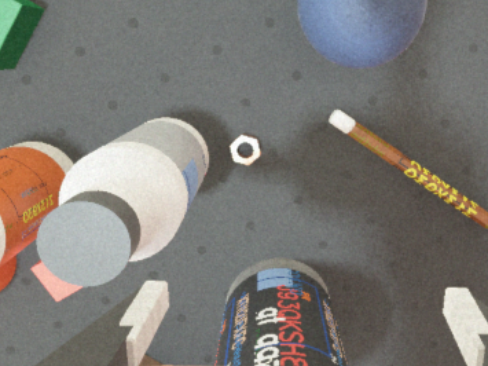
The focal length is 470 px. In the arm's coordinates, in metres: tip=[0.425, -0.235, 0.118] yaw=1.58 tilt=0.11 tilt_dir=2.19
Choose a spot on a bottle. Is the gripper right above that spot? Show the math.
Bottle: pixel (123, 202)
Where the gripper would land: (285, 168)
Gap right in the image ≈ -0.062 m
Gap up in the image ≈ 0.018 m, after correcting for the viewing angle (in raw pixels, the point is below the landing spot)
Image right, in the arm's axes = (cos(yaw), sin(yaw)) = (cos(1.58), sin(1.58)) = (-0.009, 1.000)
Image up, in the arm's axes = (-sin(yaw), cos(yaw)) = (-1.000, -0.009)
Move = gap right × image right + gap up × image up = -0.062 × (-0.009, 1.000) + 0.018 × (-1.000, -0.009) = (-0.017, -0.062) m
New position = tip + move = (0.425, -0.235) + (-0.017, -0.062) = (0.408, -0.297) m
Length of the move = √((-0.017)² + (-0.062)²) = 0.064 m
Lined up (within 0.02 m)? 0.064 ≥ 0.02, so no
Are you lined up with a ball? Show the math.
Ball: pixel (362, 2)
Where the gripper would land: (285, 168)
Gap right in the image ≈ 0.031 m
Gap up in the image ≈ 0.094 m
Image right, in the arm's axes = (cos(yaw), sin(yaw)) = (cos(1.58), sin(1.58)) = (-0.009, 1.000)
Image up, in the arm's axes = (-sin(yaw), cos(yaw)) = (-1.000, -0.009)
Move = gap right × image right + gap up × image up = 0.031 × (-0.009, 1.000) + 0.094 × (-1.000, -0.009) = (-0.094, 0.030) m
New position = tip + move = (0.425, -0.235) + (-0.094, 0.030) = (0.331, -0.205) m
Length of the move = √((-0.094)² + 0.030²) = 0.099 m
Lined up (within 0.02 m)? 0.099 ≥ 0.02, so no
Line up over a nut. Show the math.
Nut: pixel (241, 157)
Where the gripper would land: (285, 168)
Gap right in the image ≈ -0.027 m
Gap up in the image ≈ 0.009 m
Image right, in the arm's axes = (cos(yaw), sin(yaw)) = (cos(1.58), sin(1.58)) = (-0.009, 1.000)
Image up, in the arm's axes = (-sin(yaw), cos(yaw)) = (-1.000, -0.009)
Move = gap right × image right + gap up × image up = -0.027 × (-0.009, 1.000) + 0.009 × (-1.000, -0.009) = (-0.009, -0.027) m
New position = tip + move = (0.425, -0.235) + (-0.009, -0.027) = (0.416, -0.262) m
Length of the move = √((-0.009)² + (-0.027)²) = 0.028 m
Lined up already (within 0.02 m)? 0.028 ≥ 0.02, so no
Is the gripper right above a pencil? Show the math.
Pencil: pixel (414, 171)
Where the gripper would land: (285, 168)
Gap right in the image ≈ 0.080 m
Gap up in the image ≈ 0.001 m
Image right, in the arm's axes = (cos(yaw), sin(yaw)) = (cos(1.58), sin(1.58)) = (-0.009, 1.000)
Image up, in the arm's axes = (-sin(yaw), cos(yaw)) = (-1.000, -0.009)
Move = gap right × image right + gap up × image up = 0.080 × (-0.009, 1.000) + 0.001 × (-1.000, -0.009) = (-0.002, 0.080) m
New position = tip + move = (0.425, -0.235) + (-0.002, 0.080) = (0.423, -0.155) m
Length of the move = √((-0.002)² + 0.080²) = 0.080 m
Lined up (within 0.02 m)? 0.080 ≥ 0.02, so no
